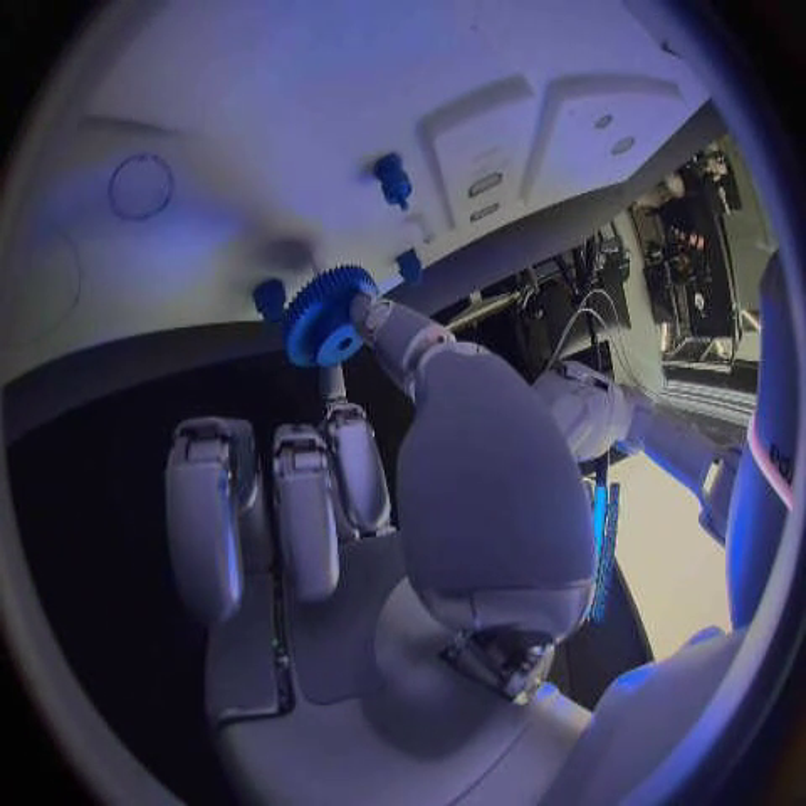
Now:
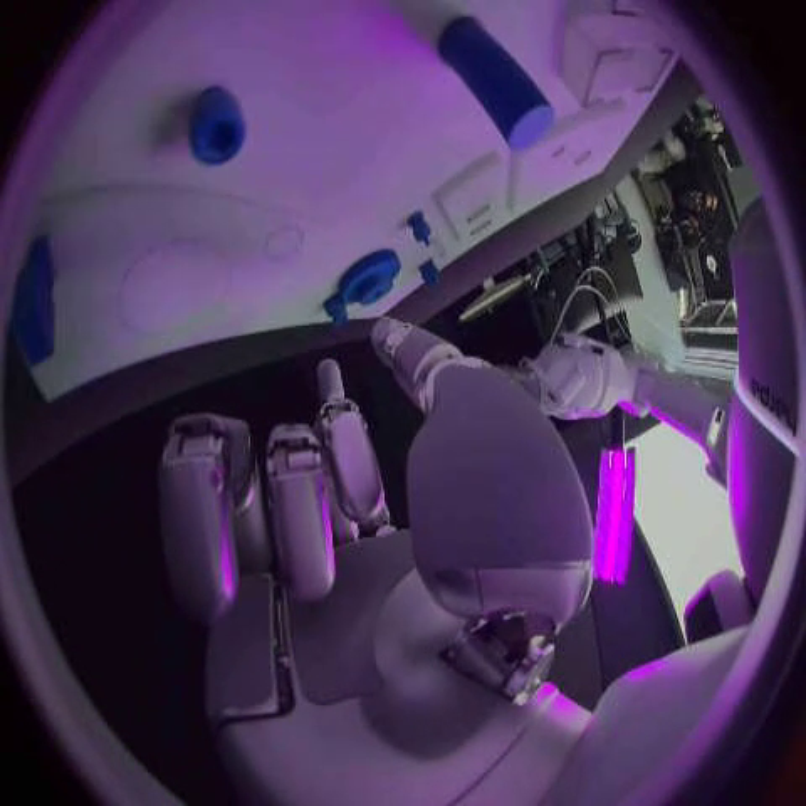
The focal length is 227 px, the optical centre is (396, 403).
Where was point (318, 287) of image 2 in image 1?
[236, 268]
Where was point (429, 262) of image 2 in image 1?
[410, 252]
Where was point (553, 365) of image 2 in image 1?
[558, 400]
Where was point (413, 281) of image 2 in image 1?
[389, 277]
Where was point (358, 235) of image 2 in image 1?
[286, 179]
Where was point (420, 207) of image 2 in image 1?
[399, 148]
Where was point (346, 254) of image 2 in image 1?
[271, 213]
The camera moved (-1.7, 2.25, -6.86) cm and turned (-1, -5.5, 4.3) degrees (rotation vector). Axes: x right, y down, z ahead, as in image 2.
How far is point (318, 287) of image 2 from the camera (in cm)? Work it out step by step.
Match in image 1: (236, 268)
Lens distortion: too large to triangulate
Depth ≈ 17.4 cm
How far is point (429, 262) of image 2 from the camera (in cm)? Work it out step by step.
Match in image 1: (410, 252)
Lens distortion: too large to triangulate
Depth ≈ 24.7 cm
